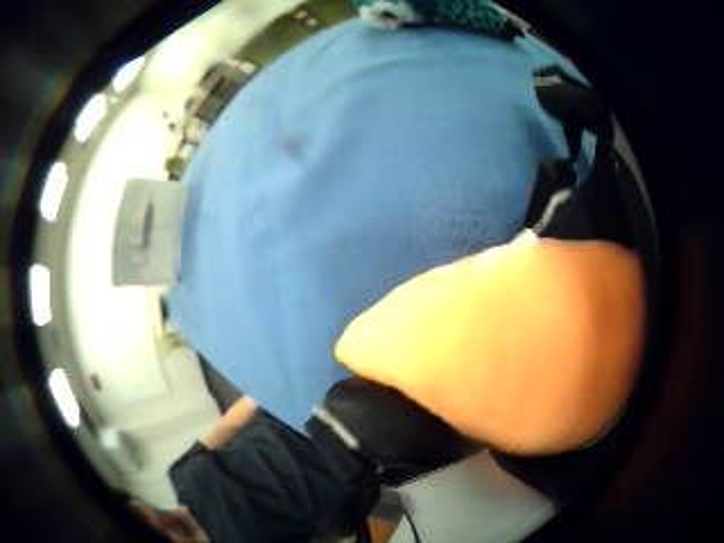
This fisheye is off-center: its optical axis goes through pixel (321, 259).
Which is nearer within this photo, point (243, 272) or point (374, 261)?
point (374, 261)

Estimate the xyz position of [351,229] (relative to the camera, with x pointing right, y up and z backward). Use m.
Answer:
(0.016, 0.016, -0.092)

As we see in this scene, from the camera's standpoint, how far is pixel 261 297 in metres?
0.136

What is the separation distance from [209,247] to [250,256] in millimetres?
101

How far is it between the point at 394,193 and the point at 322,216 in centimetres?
4.3

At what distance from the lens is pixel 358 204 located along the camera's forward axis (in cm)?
8.9

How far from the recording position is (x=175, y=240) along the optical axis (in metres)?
0.295

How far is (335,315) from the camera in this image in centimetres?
9.7

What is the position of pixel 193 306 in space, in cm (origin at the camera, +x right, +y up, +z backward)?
(-21.7, -7.9, -24.9)

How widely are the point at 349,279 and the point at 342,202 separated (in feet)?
0.139

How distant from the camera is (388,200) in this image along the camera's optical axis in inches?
3.16

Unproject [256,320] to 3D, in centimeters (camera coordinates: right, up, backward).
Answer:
(-5.5, -5.2, -14.0)

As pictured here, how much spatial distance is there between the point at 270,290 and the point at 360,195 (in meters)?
0.092

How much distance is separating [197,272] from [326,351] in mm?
233

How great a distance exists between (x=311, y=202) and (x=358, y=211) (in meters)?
0.033

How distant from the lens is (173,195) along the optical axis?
286 mm

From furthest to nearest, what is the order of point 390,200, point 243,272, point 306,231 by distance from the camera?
point 243,272
point 306,231
point 390,200

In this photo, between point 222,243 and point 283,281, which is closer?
point 283,281

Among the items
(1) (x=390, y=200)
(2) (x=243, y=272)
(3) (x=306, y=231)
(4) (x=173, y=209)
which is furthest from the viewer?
(4) (x=173, y=209)

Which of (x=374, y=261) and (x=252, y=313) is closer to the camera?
(x=374, y=261)

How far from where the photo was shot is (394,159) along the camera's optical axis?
77mm

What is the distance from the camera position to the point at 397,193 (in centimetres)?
7.7

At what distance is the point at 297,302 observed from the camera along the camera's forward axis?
4.45 inches
